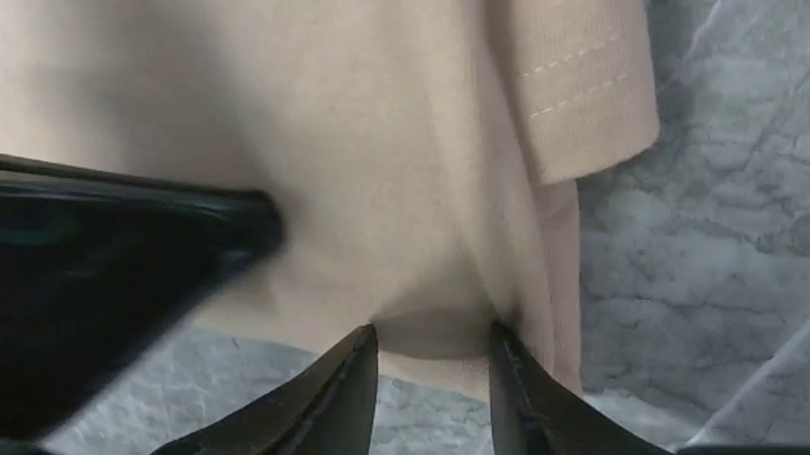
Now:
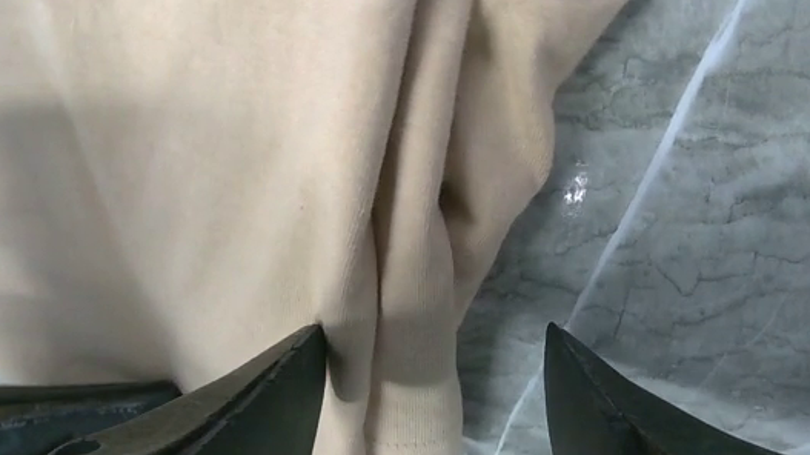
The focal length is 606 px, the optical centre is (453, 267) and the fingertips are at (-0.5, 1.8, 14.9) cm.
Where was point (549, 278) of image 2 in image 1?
[681, 391]
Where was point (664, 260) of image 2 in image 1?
out of view
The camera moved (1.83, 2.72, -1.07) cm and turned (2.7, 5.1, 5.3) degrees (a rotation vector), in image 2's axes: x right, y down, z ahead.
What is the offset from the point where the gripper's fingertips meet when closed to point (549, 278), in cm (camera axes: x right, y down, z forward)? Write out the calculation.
In image 1: (681, 391)
Lens distortion: small
Corrected for the turn = (681, 391) rotated by (-2.7, -5.1, -5.3) degrees = (635, 398)
Shift in y = 398 - 278 = 120 px
Pixels from centre = 398 - 267 = 131 px
Depth = (focal length × move down - pixels from centre × move ahead) / shift = (606 × 2.72 - 131 × (-1.07)) / 120 = (1648.32 - (-140.17)) / 120 = 1788.49 / 120 = 14.9 cm
Right of the camera = (x - centre x) × depth / focal length = (549 - 453) × 14.9 / 606 = 2.4 cm
Down from the camera = (y - centre y) × depth / focal length = (278 - 267) × 14.9 / 606 = 0.3 cm
From the fingertips = (right, down, depth) - fingertips = (2.4, 0.3, 14.9) - (-0.5, 1.8, 14.9) = (2.9, -1.5, 0.0) cm
Would closing now pinch that exact spot? maybe
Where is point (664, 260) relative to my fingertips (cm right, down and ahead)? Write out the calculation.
In image 1: out of view, so can't triangulate
Depth by eye ≈ 13.6 cm
Right of the camera = (x - centre x) × depth / focal length = (664 - 453) × 13.6 / 606 = 4.7 cm
Down from the camera = (y - centre y) × depth / focal length = (260 - 267) × 13.6 / 606 = -0.2 cm
From the fingertips = (right, down, depth) - fingertips = (4.7, -0.2, 13.6) - (-0.5, 1.8, 14.9) = (5.2, -2.0, -1.3) cm
Would closing now pinch that exact spot? no
